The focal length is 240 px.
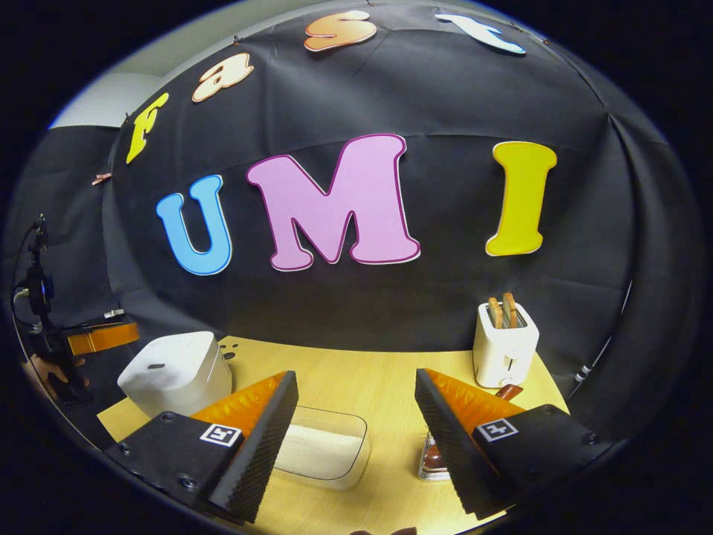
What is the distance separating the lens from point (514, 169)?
0.381m

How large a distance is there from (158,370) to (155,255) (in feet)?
1.846

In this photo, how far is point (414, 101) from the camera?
14.23 inches

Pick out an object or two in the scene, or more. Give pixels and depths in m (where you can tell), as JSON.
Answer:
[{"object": "rice tub", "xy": [323, 450], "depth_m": 0.308}, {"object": "holder", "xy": [432, 460]}]

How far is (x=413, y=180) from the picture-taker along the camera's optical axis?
1.448 feet

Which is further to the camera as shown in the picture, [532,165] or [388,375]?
[388,375]

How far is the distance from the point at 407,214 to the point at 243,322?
2.086 ft

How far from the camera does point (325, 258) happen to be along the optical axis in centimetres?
54.5

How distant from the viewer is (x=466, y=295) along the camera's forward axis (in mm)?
544

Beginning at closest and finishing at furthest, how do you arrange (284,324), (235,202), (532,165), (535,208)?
(532,165), (535,208), (235,202), (284,324)

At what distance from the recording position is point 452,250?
497 millimetres

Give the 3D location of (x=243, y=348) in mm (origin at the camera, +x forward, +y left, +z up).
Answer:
(748, 406, -333)

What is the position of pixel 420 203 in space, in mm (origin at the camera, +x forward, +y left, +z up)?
(460, -132, 149)

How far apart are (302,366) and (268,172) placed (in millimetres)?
596

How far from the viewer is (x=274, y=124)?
415 mm

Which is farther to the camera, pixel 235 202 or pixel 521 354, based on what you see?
pixel 235 202

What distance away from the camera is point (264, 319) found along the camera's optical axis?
2.249ft
